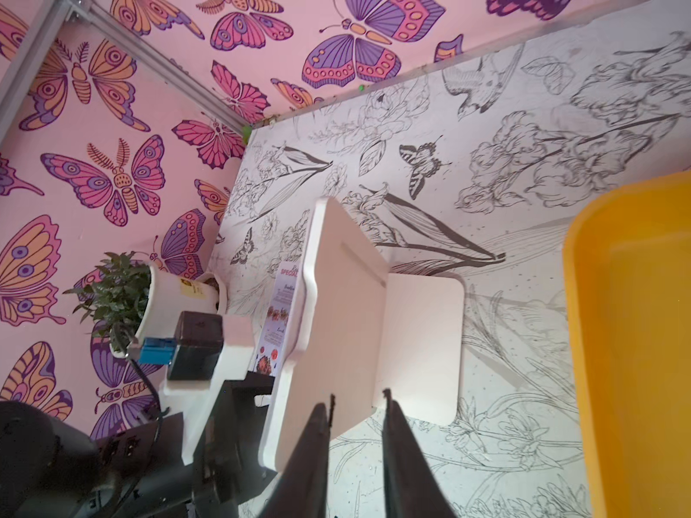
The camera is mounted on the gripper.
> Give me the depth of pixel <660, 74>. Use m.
0.275m
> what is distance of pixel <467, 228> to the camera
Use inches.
13.9in
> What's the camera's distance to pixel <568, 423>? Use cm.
25.0cm
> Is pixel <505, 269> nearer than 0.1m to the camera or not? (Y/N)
N
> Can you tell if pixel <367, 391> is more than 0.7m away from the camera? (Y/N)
N
